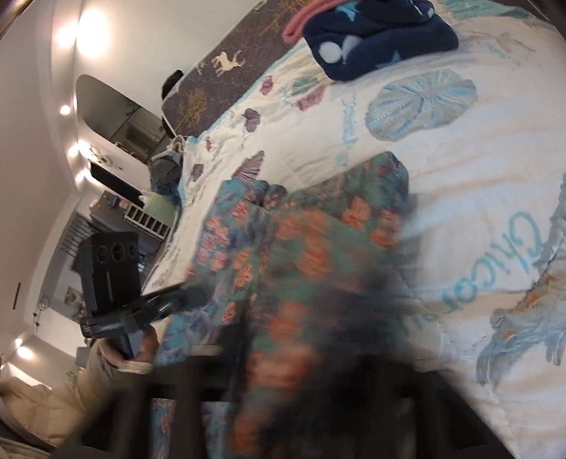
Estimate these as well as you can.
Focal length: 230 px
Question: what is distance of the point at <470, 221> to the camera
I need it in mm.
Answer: It's roughly 72mm from the lens.

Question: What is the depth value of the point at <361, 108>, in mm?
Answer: Somewhere near 180mm.

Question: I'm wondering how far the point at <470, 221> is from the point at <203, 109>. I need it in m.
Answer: Somewhere around 1.435m.

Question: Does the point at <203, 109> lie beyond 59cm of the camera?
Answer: yes

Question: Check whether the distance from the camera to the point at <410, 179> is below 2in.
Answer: no

